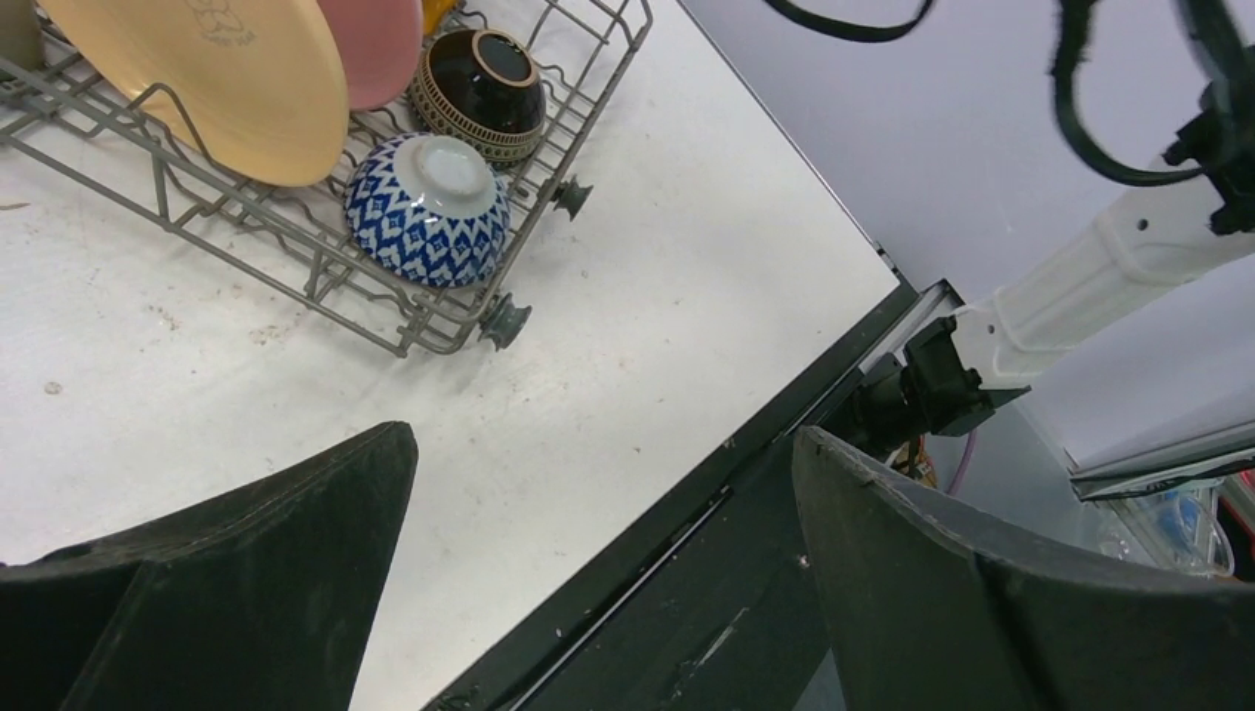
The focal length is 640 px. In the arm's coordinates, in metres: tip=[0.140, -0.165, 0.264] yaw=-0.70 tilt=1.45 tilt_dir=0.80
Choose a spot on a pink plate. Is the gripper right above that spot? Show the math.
Pink plate: at (372, 52)
Going straight down, the gripper lands at: (371, 607)
Offset right in the picture: about -0.083 m
Offset up in the picture: about 0.316 m
Picture right, in the arm's axes = (cos(yaw), sin(yaw)) = (cos(-0.70), sin(-0.70)) = (0.765, -0.644)
Picture up, in the arm's axes = (-sin(yaw), cos(yaw)) = (0.644, 0.765)
Move = offset right * picture right + offset up * picture up = -0.083 * (0.765, -0.644) + 0.316 * (0.644, 0.765) = (0.140, 0.295) m
Target = tip + move = (0.140, -0.165) + (0.140, 0.295) = (0.280, 0.130) m
Distance to move = sqrt(0.140^2 + 0.295^2) = 0.327 m
Lined up (within 0.02 m)? 0.327 >= 0.02, so no
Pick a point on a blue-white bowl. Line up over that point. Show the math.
Blue-white bowl: at (425, 196)
Going straight down, the gripper lands at: (371, 607)
Offset right in the picture: about -0.028 m (measured in the arm's xy plane; from this camera angle, the point appears right of the landing spot)
Offset up in the picture: about 0.237 m
Picture right, in the arm's axes = (cos(yaw), sin(yaw)) = (cos(-0.70), sin(-0.70)) = (0.765, -0.644)
Picture up, in the arm's axes = (-sin(yaw), cos(yaw)) = (0.644, 0.765)
Move = offset right * picture right + offset up * picture up = -0.028 * (0.765, -0.644) + 0.237 * (0.644, 0.765) = (0.131, 0.199) m
Target = tip + move = (0.140, -0.165) + (0.131, 0.199) = (0.271, 0.034) m
Distance to move = sqrt(0.131^2 + 0.199^2) = 0.238 m
Lined up already (within 0.02 m)? 0.238 >= 0.02, so no
